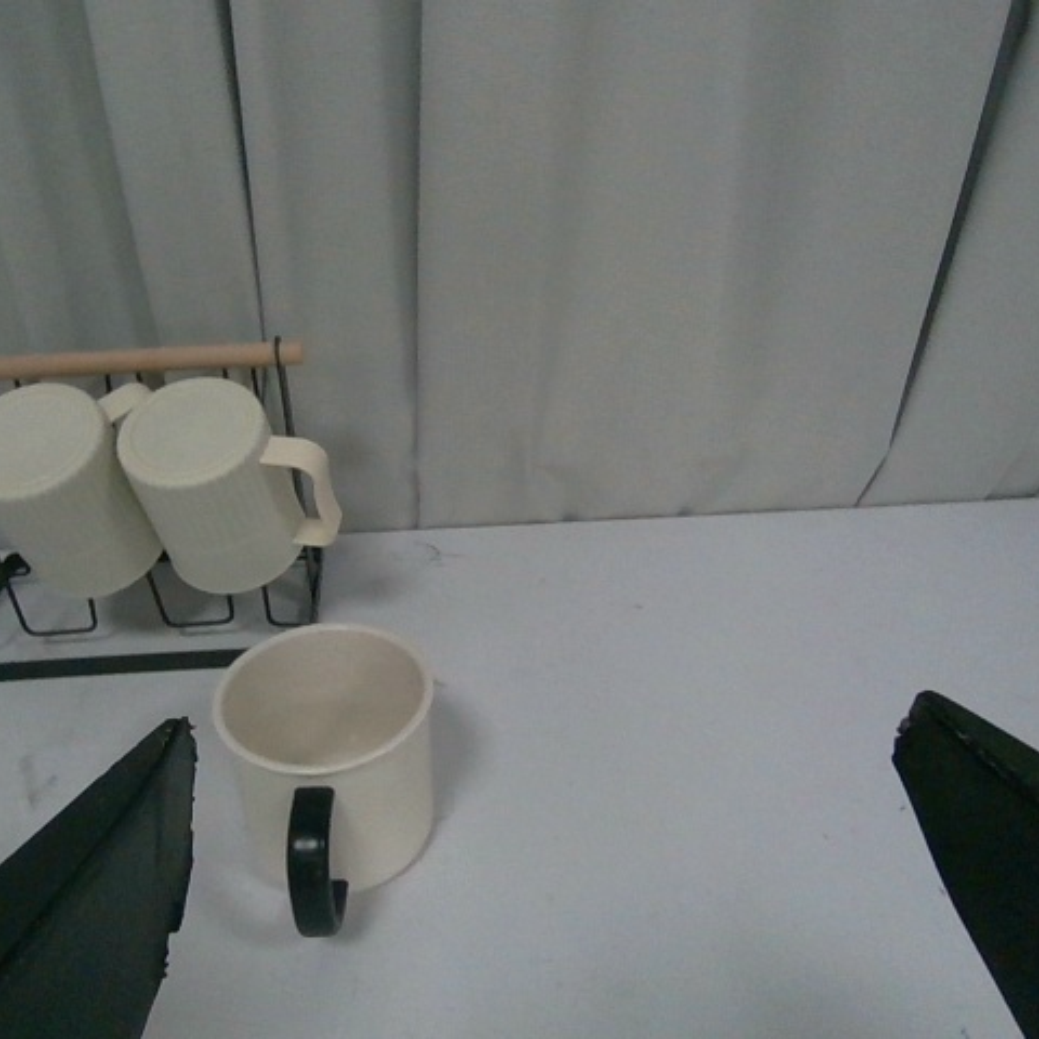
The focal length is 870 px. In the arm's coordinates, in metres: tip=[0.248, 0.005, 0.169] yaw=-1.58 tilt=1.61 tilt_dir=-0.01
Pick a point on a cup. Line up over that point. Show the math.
Cup: pixel (319, 713)
Going straight down, the gripper lands: below the image
Gap right in the image ≈ -0.078 m
Gap up in the image ≈ 0.264 m
Image right, in the arm's axes = (cos(yaw), sin(yaw)) = (cos(-1.58), sin(-1.58)) = (-0.009, -1.000)
Image up, in the arm's axes = (-sin(yaw), cos(yaw)) = (1.000, -0.009)
Move = gap right × image right + gap up × image up = -0.078 × (-0.009, -1.000) + 0.264 × (1.000, -0.009) = (0.265, 0.076) m
Goal = tip + move = (0.248, 0.005) + (0.265, 0.076) = (0.513, 0.081) m
Distance to move = √(0.265² + 0.076²) = 0.276 m
Lined up before the move (within 0.02 m)? 0.276 ≥ 0.02, so no
